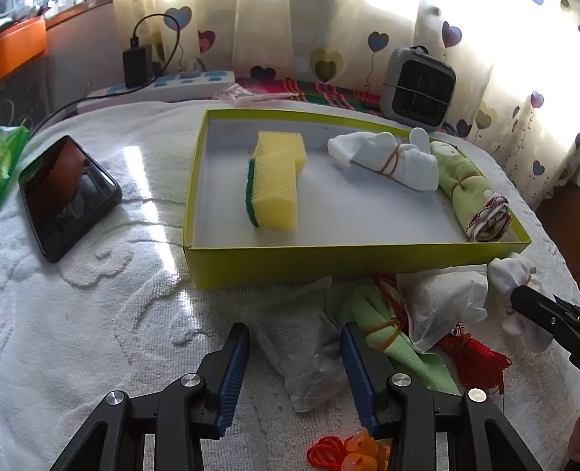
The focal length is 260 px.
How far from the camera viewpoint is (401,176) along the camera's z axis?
20.9 centimetres

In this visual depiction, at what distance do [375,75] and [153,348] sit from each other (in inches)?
21.57

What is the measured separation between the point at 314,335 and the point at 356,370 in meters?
0.035

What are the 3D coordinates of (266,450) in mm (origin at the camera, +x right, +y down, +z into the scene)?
(-11, 93, 86)

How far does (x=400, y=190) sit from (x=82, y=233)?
251 millimetres

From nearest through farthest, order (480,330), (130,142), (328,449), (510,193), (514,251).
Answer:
(328,449), (480,330), (514,251), (130,142), (510,193)

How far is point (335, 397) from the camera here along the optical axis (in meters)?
0.106

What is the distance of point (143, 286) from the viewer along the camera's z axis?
12.7 centimetres

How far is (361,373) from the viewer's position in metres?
0.077

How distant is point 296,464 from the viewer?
0.082 metres

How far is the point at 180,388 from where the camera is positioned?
0.220 ft

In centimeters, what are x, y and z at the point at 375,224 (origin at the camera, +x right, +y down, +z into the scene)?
(6.1, -0.9, 18.0)

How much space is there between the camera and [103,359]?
3.81 inches

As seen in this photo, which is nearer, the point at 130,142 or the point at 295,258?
the point at 295,258

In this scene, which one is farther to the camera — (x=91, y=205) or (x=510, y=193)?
(x=510, y=193)

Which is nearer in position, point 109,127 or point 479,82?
point 109,127

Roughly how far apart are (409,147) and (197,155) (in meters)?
0.172

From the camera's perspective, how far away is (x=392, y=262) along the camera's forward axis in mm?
136

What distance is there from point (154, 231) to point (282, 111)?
14.3 centimetres

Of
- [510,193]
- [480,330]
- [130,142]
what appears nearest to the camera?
[480,330]

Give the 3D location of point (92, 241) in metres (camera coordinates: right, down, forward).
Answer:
(-0.132, 0.000, 0.140)

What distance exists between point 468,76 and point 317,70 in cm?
33.2

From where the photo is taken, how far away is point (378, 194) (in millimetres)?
203
